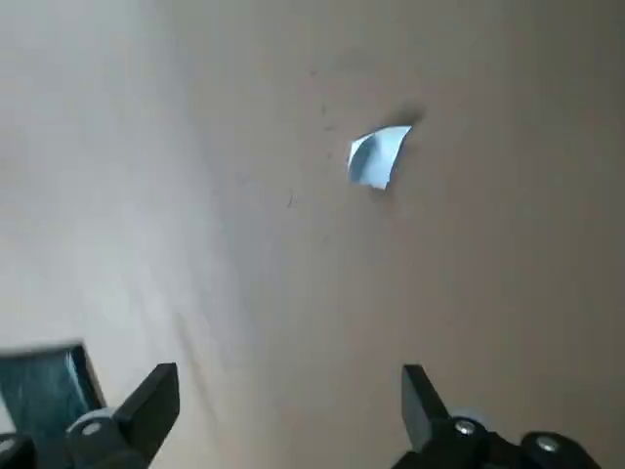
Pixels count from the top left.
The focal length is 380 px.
Operator: Is the paper at 374,151 positioned less than 60 centimeters from the arm's fingertips? Reply YES or NO.
Robot: YES.
